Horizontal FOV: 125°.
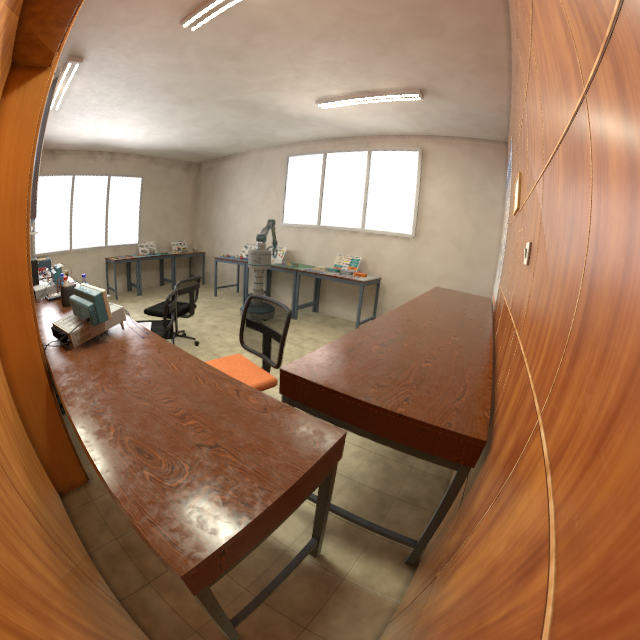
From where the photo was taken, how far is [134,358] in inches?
43.48

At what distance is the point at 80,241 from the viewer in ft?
13.94

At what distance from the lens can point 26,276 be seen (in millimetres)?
778

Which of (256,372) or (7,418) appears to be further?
(256,372)

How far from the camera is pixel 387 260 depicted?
13.783 feet

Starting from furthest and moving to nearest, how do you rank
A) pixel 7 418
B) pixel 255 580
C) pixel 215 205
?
pixel 215 205 > pixel 255 580 > pixel 7 418

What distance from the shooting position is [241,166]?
536.6 cm

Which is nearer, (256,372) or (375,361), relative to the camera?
(375,361)

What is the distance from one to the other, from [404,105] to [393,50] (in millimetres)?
1131

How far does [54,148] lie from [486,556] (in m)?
6.81

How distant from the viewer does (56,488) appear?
3.079ft

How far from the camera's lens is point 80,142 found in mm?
3238

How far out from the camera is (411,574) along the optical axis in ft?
3.05

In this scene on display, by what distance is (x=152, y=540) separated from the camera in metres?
0.39

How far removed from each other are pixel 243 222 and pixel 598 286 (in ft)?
19.73

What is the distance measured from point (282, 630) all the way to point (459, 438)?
39.61 inches

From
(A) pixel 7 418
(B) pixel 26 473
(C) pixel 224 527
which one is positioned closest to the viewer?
(C) pixel 224 527

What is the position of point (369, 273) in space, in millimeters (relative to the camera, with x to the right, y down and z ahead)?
(756, -710, 4401)

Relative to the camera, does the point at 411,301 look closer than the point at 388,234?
Yes

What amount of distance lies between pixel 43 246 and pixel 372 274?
600.8cm

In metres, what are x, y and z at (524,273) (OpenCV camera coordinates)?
(0.793, -0.180, 0.937)

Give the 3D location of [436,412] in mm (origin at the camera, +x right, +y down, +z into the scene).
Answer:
(382, 303, 878)

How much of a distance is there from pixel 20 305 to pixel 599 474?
64.74 inches
